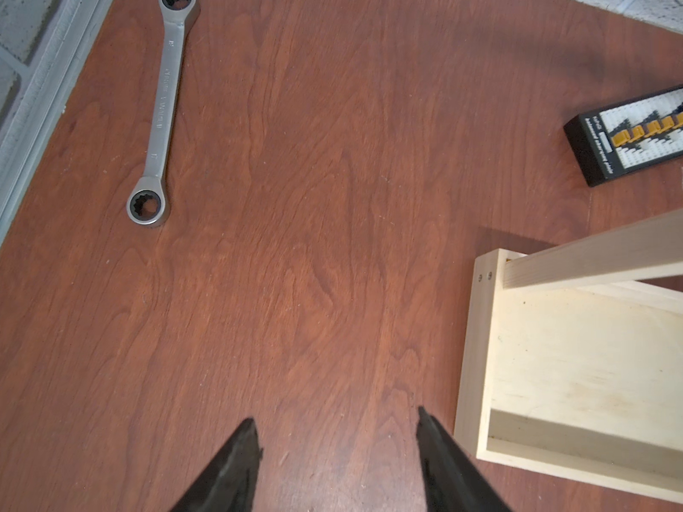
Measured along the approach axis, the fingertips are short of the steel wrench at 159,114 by twenty-four centimetres.
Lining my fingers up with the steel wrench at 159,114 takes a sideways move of seventeen centimetres left.
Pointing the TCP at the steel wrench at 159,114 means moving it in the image up.
